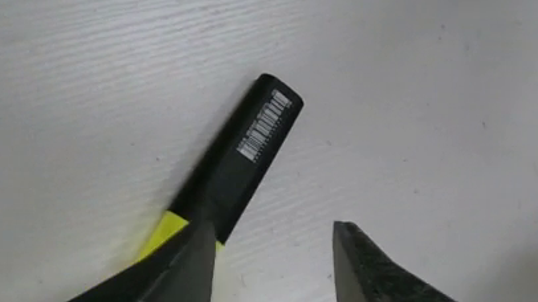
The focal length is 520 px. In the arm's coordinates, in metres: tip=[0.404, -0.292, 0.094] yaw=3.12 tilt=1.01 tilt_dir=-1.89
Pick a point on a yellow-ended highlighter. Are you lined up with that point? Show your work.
Yellow-ended highlighter: pixel (228, 174)
Spot straight below the gripper: (200, 222)
Offset right in the picture ≈ 0.008 m
Offset up in the picture ≈ 0.019 m
Picture right, in the arm's axes = (cos(yaw), sin(yaw)) = (cos(3.12), sin(3.12)) = (-1.000, 0.022)
Picture up, in the arm's axes = (-sin(yaw), cos(yaw)) = (-0.022, -1.000)
Move = offset right × picture right + offset up × picture up = 0.008 × (-1.000, 0.022) + 0.019 × (-0.022, -1.000) = (-0.008, -0.019) m
New position = tip + move = (0.404, -0.292) + (-0.008, -0.019) = (0.396, -0.311) m
Distance to move = √((-0.008)² + (-0.019)²) = 0.021 m
Lined up (within 0.02 m)? 0.021 ≥ 0.02, so no
